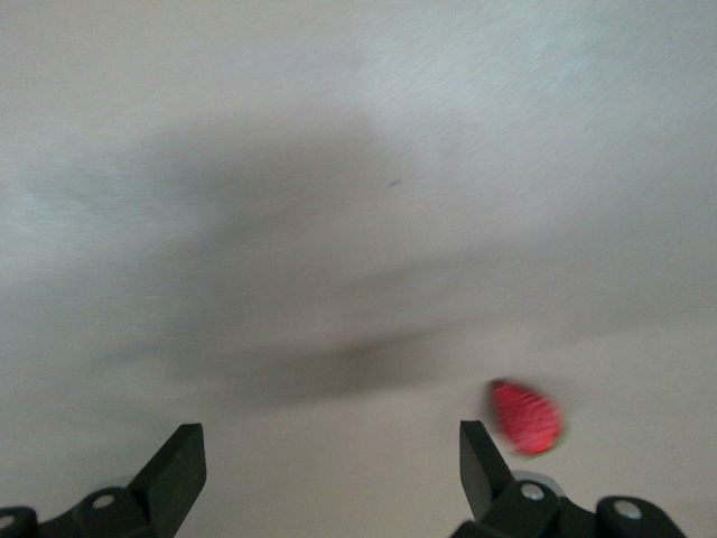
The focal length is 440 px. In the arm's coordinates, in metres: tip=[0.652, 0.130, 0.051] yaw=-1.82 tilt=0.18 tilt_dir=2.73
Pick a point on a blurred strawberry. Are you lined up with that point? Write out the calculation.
Blurred strawberry: at (525, 417)
Going straight down, the gripper lands at: (341, 359)
Error right in the image ≈ 0.088 m
Error up in the image ≈ -0.023 m
Image right, in the arm's axes = (cos(yaw), sin(yaw)) = (cos(-1.82), sin(-1.82)) = (-0.247, -0.969)
Image up, in the arm's axes = (-sin(yaw), cos(yaw)) = (0.969, -0.247)
Move = error right · image right + error up · image up = 0.088 · (-0.247, -0.969) + (-0.023) · (0.969, -0.247) = (-0.044, -0.080) m
New position = tip + move = (0.652, 0.130) + (-0.044, -0.080) = (0.608, 0.050) m
Distance to move = √((-0.044)² + (-0.080)²) = 0.091 m
Lined up (within 0.02 m)? 0.091 ≥ 0.02, so no
